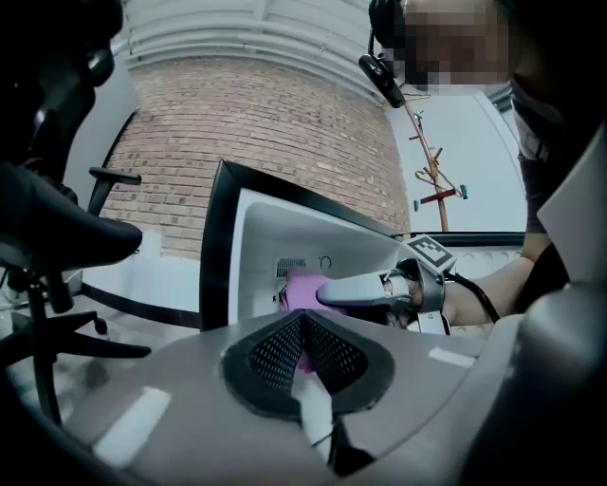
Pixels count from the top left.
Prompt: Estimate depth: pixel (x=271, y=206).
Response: about 12.9 centimetres

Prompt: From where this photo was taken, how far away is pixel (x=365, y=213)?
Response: about 105.8 centimetres

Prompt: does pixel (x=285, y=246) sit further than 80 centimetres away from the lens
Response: no

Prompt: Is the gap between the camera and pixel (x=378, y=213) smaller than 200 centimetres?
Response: yes

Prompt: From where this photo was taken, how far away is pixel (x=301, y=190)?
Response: about 14.3 centimetres

